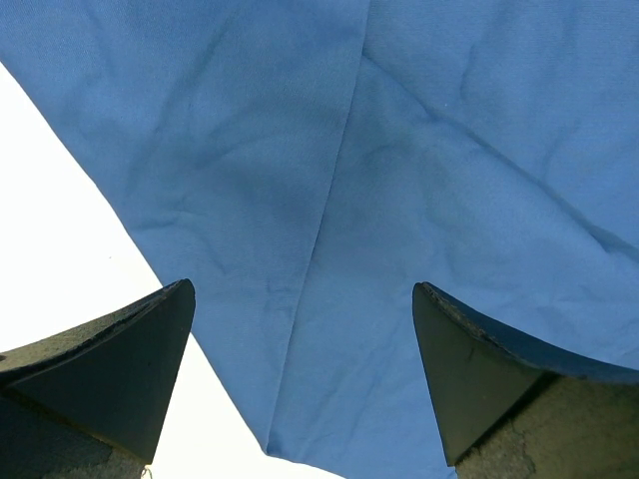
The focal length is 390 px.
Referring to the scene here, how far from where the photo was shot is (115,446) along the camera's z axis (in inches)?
3.65

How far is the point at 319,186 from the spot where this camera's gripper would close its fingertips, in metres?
0.102

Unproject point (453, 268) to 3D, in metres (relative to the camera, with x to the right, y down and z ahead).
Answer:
(0.094, 0.017, 0.271)

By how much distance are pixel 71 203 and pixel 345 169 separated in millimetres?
164

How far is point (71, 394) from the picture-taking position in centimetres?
7.6

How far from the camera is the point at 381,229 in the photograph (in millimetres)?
253

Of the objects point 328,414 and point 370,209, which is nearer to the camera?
point 370,209

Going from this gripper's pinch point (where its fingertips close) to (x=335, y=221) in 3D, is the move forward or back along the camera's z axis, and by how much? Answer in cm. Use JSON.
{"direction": "forward", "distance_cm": 9.9}

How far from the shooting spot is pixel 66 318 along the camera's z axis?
26.1 centimetres

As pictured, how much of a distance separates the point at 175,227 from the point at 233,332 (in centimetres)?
8.6

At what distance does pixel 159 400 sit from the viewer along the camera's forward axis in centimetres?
11.8

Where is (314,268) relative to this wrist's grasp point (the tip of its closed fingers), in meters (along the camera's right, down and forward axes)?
(0.003, -0.001, 0.112)

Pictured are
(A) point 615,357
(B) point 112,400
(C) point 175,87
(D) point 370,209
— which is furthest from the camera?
(A) point 615,357

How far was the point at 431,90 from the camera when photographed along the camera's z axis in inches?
8.69

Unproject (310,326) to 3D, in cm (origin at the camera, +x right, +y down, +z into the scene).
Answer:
(-0.5, 5.9, 28.0)

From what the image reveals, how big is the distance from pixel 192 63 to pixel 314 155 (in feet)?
0.261

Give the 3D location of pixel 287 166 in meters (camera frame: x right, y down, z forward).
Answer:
(-0.018, -0.045, 0.229)

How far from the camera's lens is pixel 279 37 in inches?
7.87

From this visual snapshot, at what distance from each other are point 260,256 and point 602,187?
0.229 meters

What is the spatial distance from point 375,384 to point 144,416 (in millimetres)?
231

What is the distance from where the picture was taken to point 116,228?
239mm

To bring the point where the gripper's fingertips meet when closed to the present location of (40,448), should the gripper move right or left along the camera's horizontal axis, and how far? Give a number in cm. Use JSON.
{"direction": "left", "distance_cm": 4.4}

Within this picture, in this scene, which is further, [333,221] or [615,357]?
[615,357]

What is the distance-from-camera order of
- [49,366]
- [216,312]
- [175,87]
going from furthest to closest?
[216,312] → [175,87] → [49,366]

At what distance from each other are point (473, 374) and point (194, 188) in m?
0.183

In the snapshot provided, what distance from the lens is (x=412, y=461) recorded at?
35.2 centimetres

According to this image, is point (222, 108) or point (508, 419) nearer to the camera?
point (508, 419)
